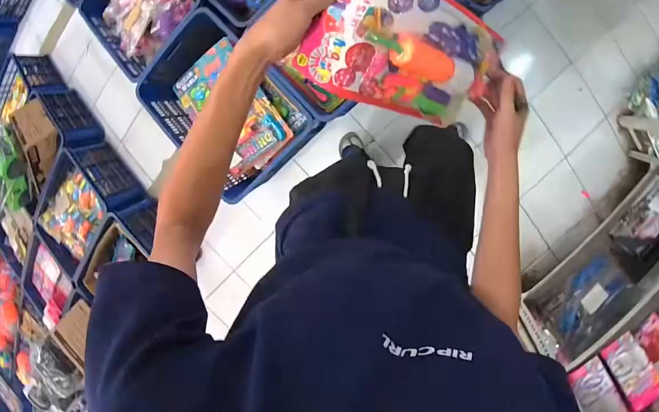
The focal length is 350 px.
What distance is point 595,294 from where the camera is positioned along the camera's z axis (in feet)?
3.210

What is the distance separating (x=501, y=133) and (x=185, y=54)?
1.172 meters

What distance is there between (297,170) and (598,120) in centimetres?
131.4

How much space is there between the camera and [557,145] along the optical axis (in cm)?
121.9

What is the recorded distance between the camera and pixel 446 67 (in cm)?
40.8

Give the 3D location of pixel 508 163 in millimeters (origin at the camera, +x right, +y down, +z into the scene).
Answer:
(240, -59, 423)

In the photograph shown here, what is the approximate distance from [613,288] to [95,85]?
255.6 cm

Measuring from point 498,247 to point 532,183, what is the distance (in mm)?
1106

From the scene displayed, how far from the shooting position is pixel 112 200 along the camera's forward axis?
133.1 centimetres

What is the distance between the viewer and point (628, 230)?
0.945 metres

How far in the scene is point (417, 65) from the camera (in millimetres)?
397

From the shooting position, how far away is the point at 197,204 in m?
0.368

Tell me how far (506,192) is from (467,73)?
163 mm

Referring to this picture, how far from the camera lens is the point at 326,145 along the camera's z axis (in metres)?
1.461

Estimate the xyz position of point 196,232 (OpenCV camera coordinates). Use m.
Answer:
(-0.152, 0.029, 0.376)

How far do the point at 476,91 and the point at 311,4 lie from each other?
0.274 meters

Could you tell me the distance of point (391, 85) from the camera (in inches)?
16.21

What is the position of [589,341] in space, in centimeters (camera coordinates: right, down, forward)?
(95.7, 49.8, 95.5)
